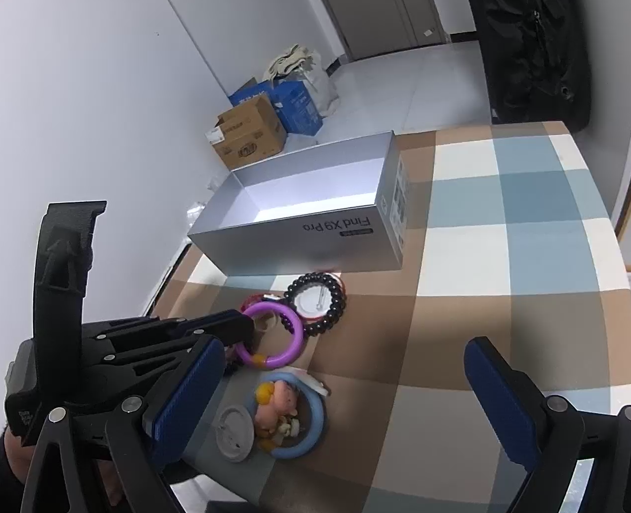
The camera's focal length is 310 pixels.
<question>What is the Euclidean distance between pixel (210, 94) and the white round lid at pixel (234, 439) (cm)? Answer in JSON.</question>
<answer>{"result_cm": 139.7}</answer>
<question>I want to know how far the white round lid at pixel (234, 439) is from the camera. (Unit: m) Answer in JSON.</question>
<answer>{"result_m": 0.178}</answer>
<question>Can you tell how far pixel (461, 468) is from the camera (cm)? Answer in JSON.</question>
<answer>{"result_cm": 11.4}</answer>
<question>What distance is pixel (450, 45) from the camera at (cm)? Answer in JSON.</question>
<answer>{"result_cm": 172.2}</answer>
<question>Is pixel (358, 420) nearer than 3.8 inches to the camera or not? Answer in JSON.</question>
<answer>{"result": false}</answer>
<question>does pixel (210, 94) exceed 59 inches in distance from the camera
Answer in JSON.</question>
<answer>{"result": false}</answer>
